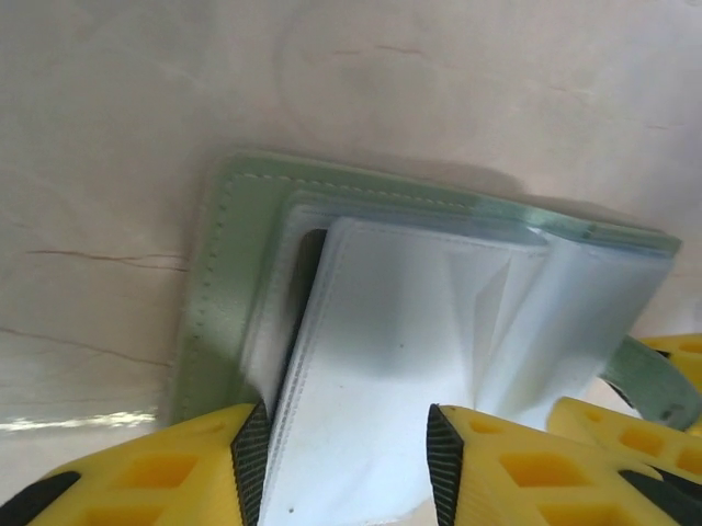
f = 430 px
How far is the dark strip at (308,274) to the spot at (631,386)?
[A] 14.1 centimeters
[B] 9.1 centimeters
A
Tell me the distance between the camera and the spot at (434,87).
[A] 5.7 centimeters
[B] 4.0 centimeters
[C] 8.2 centimeters
C
How far off is the dark strip at (308,274) from whoever took this picture?
[A] 16.7 centimeters
[B] 2.6 centimeters
[C] 4.8 centimeters
[D] 9.0 centimeters
D
Of the spot at (588,452) and the spot at (374,510), which one is farther from the camera?
[A] the spot at (588,452)
[B] the spot at (374,510)
B
Determine whether the spot at (208,106) is positioned at a distance of less than 3 centimeters from the camera.
[A] No
[B] Yes
A
How far away does the spot at (631,386) sit from the point where this was shot?
[A] 3.3 centimeters
[B] 15.9 centimeters
[C] 9.4 centimeters
[D] 5.6 centimeters
B
i need the depth for the spot at (665,340)
[A] 16.8 centimeters
[B] 11.4 centimeters
[C] 7.8 centimeters
A
